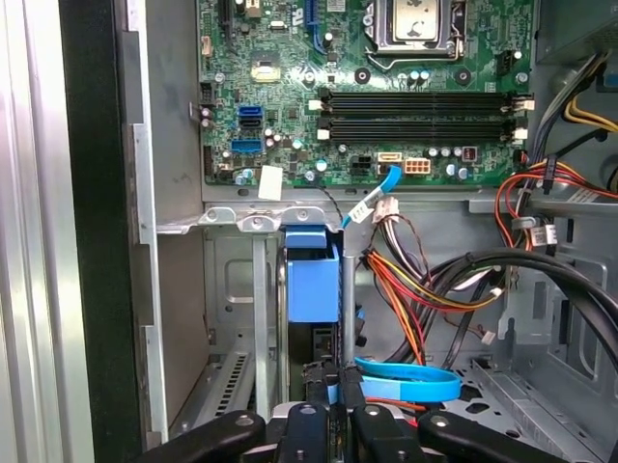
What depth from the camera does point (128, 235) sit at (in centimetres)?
13.9

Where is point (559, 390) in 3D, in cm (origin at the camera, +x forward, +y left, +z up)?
(25.9, -17.2, -10.6)

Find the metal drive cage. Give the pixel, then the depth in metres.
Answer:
(242, 290), 0.319 metres

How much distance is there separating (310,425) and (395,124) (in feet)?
0.776

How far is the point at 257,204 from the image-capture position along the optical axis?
0.301m

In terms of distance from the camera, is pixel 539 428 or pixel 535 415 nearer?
pixel 539 428

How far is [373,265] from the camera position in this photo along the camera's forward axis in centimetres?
27.0

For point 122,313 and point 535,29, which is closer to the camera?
point 122,313

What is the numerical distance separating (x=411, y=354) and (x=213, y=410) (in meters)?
0.137

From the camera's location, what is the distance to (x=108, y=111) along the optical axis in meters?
0.133

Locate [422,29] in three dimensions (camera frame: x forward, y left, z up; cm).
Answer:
(27.8, -8.3, 15.2)

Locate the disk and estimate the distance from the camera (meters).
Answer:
[314,280], 0.158 meters

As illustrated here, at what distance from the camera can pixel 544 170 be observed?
264mm

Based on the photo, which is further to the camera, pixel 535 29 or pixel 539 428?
pixel 535 29

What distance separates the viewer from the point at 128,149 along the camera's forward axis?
139mm

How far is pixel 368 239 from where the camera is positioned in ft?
1.007

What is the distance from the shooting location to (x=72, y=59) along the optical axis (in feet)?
0.430

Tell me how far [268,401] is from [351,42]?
0.823ft

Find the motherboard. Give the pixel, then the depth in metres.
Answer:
[386,87], 0.286 metres

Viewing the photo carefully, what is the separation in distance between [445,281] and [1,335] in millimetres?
365

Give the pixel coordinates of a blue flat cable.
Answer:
(406,381)
